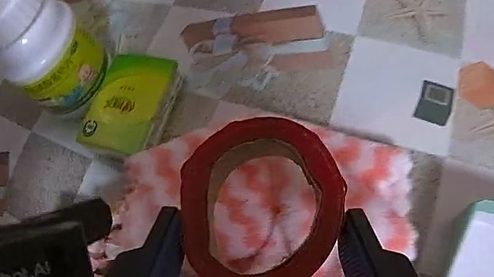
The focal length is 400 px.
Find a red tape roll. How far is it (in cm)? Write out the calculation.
Position in the image: (248, 139)
Edges: (180, 208), (344, 208)
Size in the image = 344 − 180 = 164 px
Real size ≈ 4.9 cm
Depth = focal length × real size ÷ size in the image = 400 × 4.9 ÷ 164 = 12.0 cm
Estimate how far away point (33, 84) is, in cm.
20.7
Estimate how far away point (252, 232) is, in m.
0.177
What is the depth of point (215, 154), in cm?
12.6
